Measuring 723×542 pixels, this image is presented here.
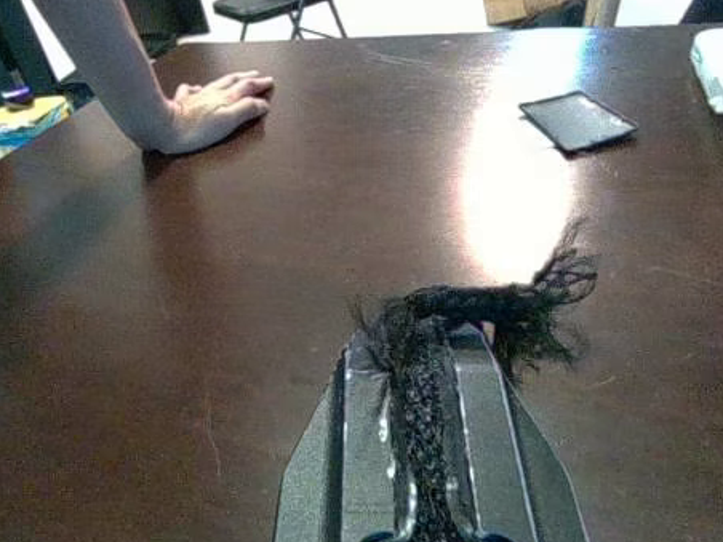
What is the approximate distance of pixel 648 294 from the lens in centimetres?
33.5

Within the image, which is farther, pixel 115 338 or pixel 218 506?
pixel 115 338

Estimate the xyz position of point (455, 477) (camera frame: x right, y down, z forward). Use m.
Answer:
(0.010, 0.023, 0.073)

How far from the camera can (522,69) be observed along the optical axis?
59.2 centimetres

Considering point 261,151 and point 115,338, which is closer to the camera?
point 115,338

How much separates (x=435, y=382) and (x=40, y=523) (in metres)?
0.258

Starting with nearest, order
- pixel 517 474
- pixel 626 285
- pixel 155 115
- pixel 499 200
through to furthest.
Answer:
pixel 517 474 → pixel 626 285 → pixel 499 200 → pixel 155 115

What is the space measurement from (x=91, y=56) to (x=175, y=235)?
0.174 meters

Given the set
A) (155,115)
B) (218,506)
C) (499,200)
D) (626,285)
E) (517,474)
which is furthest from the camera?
(155,115)

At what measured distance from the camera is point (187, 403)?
0.321 metres

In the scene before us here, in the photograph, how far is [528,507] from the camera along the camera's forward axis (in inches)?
2.75

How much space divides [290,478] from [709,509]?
0.220m

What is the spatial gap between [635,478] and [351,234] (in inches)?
9.10

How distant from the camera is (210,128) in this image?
57.3 centimetres

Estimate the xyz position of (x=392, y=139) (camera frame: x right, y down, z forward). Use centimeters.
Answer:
(2.5, -10.7, 52.7)

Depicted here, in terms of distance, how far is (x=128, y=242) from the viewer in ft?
1.520

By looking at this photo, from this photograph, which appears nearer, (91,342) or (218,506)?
(218,506)

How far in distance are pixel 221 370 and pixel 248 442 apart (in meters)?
0.054

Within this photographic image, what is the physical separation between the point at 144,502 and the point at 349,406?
8.98 inches

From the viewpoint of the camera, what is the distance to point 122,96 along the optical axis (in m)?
0.529

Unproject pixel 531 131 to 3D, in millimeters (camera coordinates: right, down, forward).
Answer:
(130, -107, 498)

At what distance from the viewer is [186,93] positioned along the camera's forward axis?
24.91 inches

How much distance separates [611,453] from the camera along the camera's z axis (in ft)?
0.866
